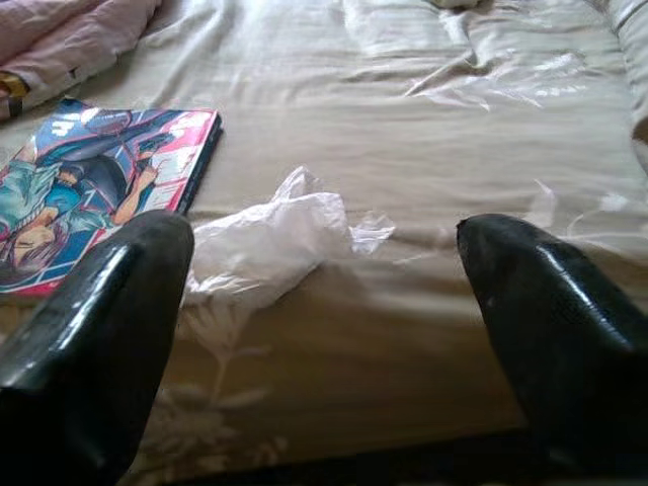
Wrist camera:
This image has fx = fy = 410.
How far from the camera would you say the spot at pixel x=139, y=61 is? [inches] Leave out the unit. 18.5
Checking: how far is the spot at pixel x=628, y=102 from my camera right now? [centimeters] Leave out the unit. 44.1
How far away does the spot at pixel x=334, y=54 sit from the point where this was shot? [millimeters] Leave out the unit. 505
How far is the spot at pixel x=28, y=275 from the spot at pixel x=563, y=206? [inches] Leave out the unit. 15.5
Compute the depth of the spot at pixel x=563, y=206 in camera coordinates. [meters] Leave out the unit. 0.330
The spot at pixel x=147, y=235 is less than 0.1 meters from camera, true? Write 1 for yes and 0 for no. 1
